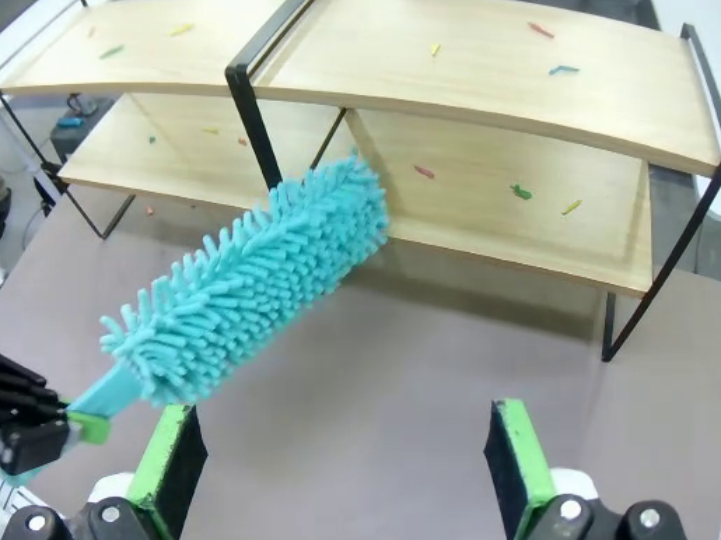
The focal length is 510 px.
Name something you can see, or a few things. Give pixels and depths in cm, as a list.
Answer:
- teal fluffy duster [251, 283]: 38.9 cm

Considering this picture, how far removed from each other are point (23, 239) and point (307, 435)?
6.982 ft

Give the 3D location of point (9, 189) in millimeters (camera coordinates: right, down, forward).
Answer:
(-1772, -417, 2113)

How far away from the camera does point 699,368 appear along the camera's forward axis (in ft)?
1.801

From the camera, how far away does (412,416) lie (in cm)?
58.0

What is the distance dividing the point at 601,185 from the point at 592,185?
0.011m

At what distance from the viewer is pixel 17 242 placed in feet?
6.641

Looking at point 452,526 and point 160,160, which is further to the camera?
point 160,160

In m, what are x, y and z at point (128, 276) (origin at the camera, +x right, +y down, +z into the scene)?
(-0.368, 0.009, 0.747)

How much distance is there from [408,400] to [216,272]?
309mm

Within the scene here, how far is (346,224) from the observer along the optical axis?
439 mm

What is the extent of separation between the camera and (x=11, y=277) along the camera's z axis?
78.2cm

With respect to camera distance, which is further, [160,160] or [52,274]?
[52,274]

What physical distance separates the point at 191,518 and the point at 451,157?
531 mm

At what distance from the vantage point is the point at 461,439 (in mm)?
555

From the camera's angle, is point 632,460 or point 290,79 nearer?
point 290,79

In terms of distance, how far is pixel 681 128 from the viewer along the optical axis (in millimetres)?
328

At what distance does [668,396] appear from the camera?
0.539 meters
